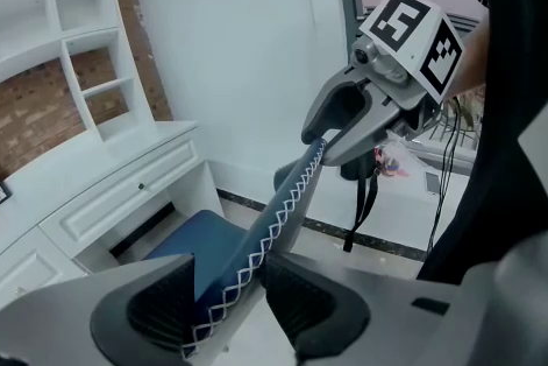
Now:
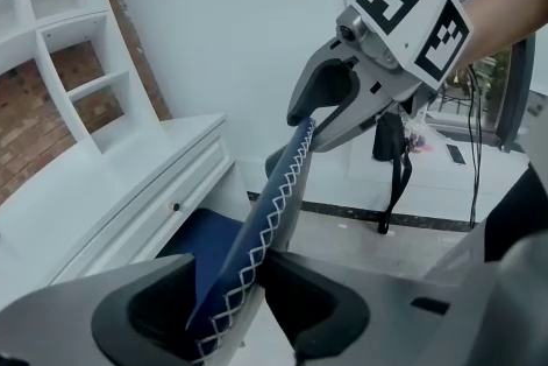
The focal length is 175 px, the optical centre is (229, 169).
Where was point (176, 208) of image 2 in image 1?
[141, 187]
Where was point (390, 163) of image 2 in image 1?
[355, 183]
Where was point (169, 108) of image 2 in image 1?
[171, 110]
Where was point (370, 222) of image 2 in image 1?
[337, 238]
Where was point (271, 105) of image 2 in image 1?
[251, 117]
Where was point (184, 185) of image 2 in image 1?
[153, 171]
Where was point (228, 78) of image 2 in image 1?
[218, 90]
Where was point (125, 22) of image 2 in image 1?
[140, 31]
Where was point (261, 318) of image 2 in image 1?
hidden
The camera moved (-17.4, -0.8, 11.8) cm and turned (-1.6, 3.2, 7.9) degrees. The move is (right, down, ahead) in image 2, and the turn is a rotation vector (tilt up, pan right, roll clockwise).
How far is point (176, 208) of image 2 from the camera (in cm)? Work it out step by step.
In image 1: (141, 187)
Lens distortion: too large to triangulate
Depth by eye ≈ 37.9 cm
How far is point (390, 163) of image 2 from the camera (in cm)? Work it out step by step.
In image 1: (355, 183)
Lens distortion: too large to triangulate
Depth by eye ≈ 62.4 cm
